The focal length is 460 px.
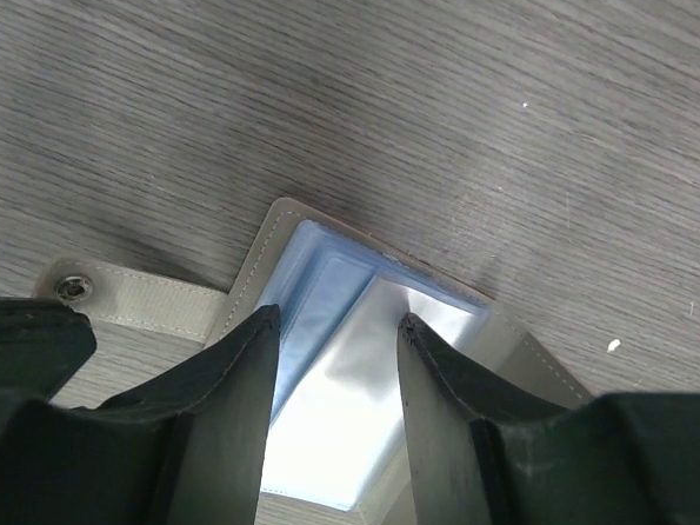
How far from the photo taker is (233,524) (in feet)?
0.303

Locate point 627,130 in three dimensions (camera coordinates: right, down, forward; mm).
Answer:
(86, -41, 143)

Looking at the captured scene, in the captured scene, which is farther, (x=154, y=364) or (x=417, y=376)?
(x=154, y=364)

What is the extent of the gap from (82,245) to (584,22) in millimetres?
169

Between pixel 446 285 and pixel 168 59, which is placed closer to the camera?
pixel 168 59

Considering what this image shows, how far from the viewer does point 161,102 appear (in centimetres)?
13.6

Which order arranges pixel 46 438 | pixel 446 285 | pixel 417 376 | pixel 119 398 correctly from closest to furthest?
pixel 46 438 → pixel 119 398 → pixel 417 376 → pixel 446 285

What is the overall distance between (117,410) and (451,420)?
53 mm

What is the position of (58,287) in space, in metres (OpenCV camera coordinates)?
(-0.093, 0.008, 0.144)

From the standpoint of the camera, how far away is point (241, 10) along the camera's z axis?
12.8 cm

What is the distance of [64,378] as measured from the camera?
0.126 meters

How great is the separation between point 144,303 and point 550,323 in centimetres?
14.4

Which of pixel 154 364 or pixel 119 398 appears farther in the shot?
pixel 154 364

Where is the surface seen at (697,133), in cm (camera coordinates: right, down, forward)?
(10.9, -4.0, 14.4)

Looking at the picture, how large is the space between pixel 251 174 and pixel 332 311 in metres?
0.050

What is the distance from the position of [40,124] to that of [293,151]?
0.251 feet

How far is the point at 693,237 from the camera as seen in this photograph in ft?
0.514

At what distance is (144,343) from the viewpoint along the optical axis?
0.542ft

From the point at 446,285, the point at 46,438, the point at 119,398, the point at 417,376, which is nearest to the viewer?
the point at 46,438

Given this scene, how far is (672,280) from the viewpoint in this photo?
0.532ft

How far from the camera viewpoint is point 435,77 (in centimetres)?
13.6

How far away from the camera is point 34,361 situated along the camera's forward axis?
116 millimetres
